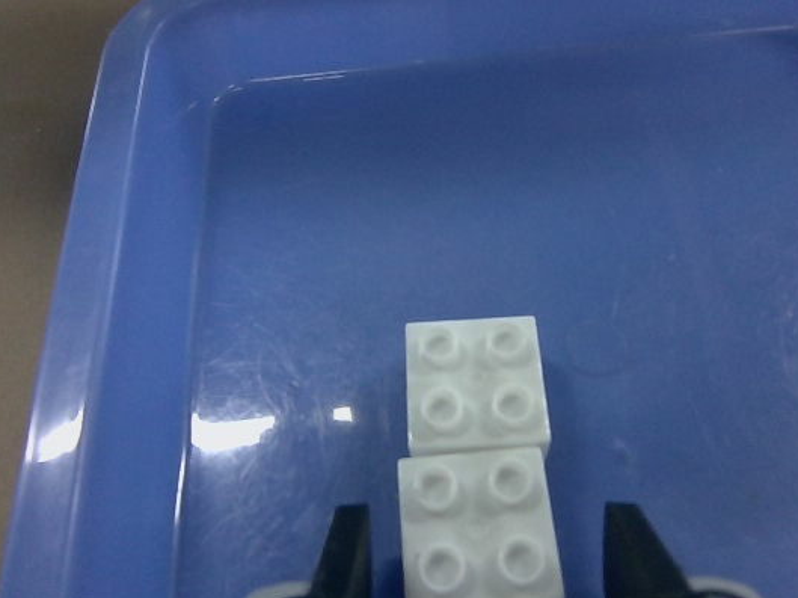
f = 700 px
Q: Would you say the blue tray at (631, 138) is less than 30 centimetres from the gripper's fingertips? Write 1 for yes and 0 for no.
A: 1
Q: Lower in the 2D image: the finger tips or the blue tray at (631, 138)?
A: the finger tips
